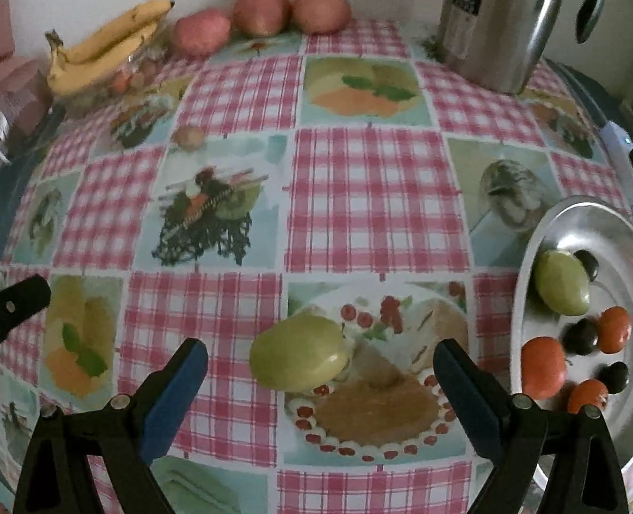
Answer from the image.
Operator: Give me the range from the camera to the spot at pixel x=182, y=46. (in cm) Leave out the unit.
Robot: 26.6
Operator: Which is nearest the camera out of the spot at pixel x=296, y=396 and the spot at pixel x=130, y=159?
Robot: spot at pixel x=296, y=396
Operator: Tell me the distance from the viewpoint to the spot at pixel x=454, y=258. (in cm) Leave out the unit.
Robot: 17.8
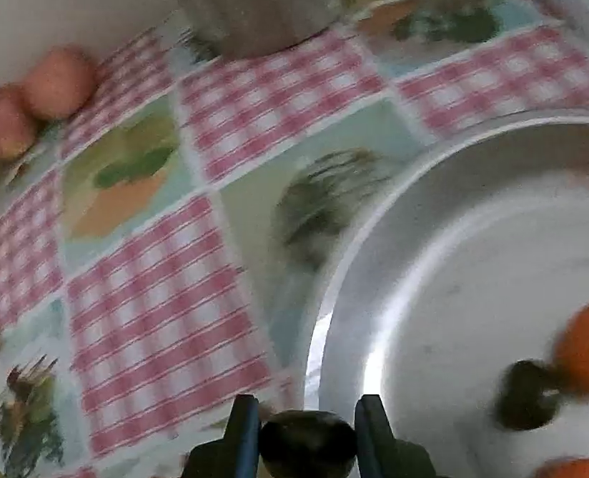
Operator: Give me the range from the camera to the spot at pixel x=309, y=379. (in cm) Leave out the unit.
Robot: 15.9
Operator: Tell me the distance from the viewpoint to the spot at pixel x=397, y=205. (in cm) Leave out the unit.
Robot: 17.9
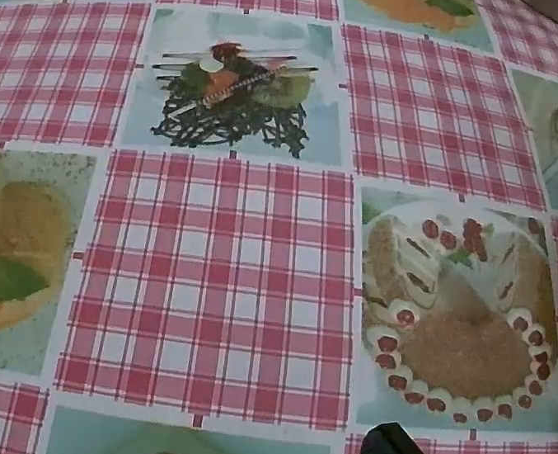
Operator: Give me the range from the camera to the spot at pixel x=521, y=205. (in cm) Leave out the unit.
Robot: 27.2
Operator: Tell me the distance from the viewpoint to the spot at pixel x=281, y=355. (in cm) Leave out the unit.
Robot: 21.1
